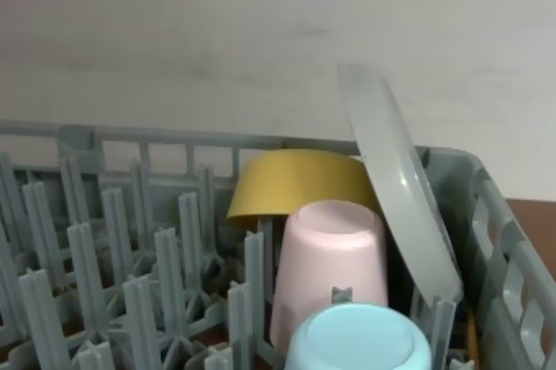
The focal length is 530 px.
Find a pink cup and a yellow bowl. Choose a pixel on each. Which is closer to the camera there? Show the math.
Pink cup: at (332, 259), depth ≈ 28.9 cm
Yellow bowl: at (291, 179), depth ≈ 35.9 cm
Depths: 28.9 < 35.9
Closer: pink cup
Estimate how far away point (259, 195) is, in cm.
36.1
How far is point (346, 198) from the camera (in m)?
0.349
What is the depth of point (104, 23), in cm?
54.6
